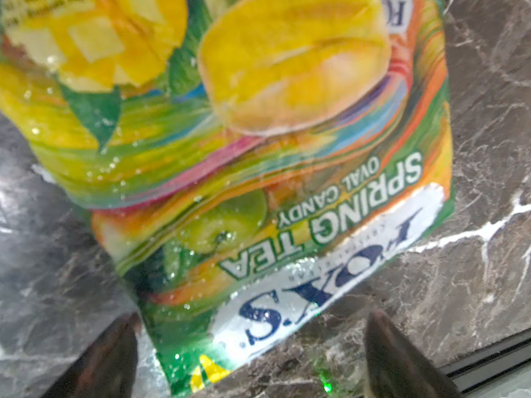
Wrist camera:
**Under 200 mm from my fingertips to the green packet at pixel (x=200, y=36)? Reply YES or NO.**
YES

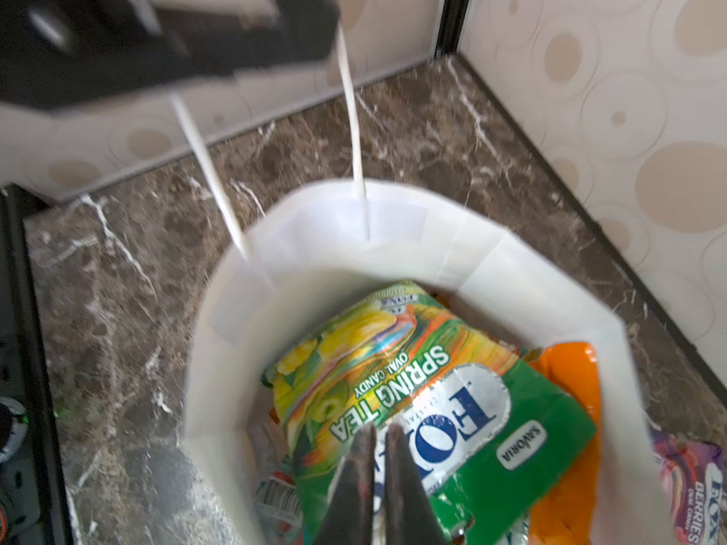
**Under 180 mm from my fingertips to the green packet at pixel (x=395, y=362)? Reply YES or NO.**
YES

